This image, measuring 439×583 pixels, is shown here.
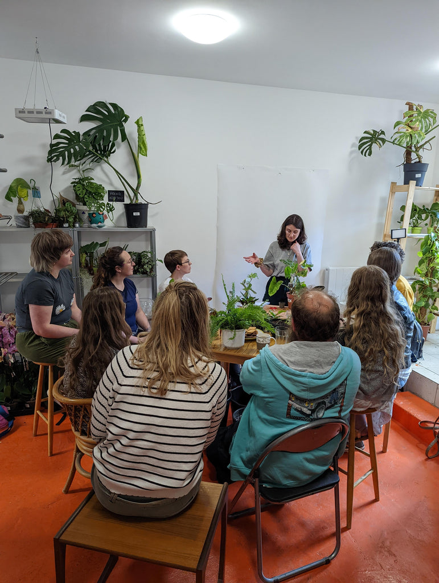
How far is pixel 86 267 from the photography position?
11.3 feet

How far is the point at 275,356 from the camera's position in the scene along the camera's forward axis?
4.66 feet

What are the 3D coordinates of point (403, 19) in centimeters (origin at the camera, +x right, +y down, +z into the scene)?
(118, -174, 234)

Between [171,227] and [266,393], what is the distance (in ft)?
9.11

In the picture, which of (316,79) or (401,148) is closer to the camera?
(316,79)

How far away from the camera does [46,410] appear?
281cm

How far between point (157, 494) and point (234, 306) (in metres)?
1.12

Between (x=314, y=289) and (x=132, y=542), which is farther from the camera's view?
(x=314, y=289)

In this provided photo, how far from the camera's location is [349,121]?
4113 millimetres

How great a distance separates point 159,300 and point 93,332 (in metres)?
0.54

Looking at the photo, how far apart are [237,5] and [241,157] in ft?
5.72

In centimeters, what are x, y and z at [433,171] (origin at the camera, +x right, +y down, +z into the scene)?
(263, -148, 448)

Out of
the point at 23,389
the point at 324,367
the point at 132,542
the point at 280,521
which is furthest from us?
the point at 23,389

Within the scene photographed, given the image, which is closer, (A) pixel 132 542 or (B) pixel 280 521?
(A) pixel 132 542

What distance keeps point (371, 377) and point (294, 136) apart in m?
3.10

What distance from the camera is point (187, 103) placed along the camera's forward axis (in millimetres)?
3668

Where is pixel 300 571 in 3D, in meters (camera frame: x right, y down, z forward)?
(0.35, 1.20, 1.57)

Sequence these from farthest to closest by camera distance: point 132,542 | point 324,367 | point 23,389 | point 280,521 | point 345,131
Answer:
point 345,131 > point 23,389 > point 280,521 > point 324,367 > point 132,542

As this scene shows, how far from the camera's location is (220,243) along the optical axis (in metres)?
4.06

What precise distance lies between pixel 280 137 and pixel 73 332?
9.91 ft

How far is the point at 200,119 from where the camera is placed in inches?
147

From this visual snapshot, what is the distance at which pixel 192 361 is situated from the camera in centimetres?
123

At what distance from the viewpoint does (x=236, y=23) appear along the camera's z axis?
242cm
